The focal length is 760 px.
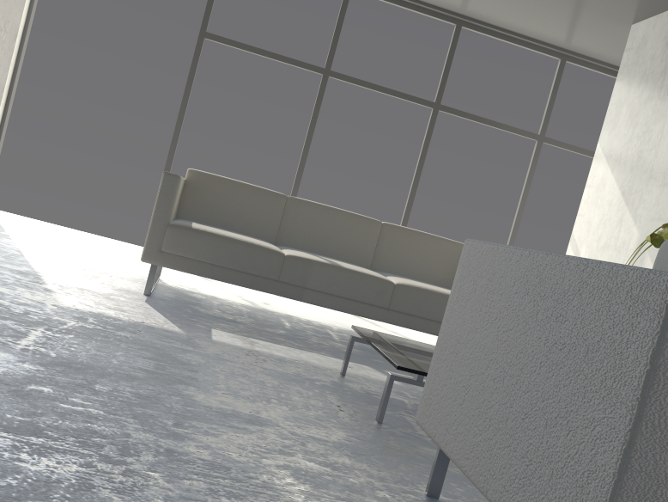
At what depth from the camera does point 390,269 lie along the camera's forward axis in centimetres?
439

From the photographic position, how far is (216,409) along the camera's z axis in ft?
6.49

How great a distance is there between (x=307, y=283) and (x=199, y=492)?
91.7 inches

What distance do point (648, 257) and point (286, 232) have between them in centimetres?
216

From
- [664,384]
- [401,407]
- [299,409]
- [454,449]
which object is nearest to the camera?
[664,384]

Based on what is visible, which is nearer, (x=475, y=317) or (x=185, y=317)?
(x=475, y=317)

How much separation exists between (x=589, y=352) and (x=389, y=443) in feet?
3.64

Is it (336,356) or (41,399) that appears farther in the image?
(336,356)

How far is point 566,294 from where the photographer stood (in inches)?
47.7

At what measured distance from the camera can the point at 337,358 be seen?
130 inches

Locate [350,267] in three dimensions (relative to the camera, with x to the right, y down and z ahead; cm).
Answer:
(8, 8, 377)

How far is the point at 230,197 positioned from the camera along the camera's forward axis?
4205mm

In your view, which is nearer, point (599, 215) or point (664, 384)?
point (664, 384)

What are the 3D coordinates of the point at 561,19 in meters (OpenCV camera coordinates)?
(1.71, -1.73, 5.78)

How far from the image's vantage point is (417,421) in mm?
1718

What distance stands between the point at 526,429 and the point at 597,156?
15.3 ft

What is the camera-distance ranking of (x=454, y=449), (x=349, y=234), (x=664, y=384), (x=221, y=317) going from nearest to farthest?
(x=664, y=384) < (x=454, y=449) < (x=221, y=317) < (x=349, y=234)

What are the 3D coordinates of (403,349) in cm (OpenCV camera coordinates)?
(24, 35, 268)

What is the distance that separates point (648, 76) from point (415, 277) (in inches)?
86.0

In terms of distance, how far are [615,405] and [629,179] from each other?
4.33 meters

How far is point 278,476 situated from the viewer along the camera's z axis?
160 cm

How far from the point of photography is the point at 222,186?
419cm

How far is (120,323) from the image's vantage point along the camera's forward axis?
9.07ft
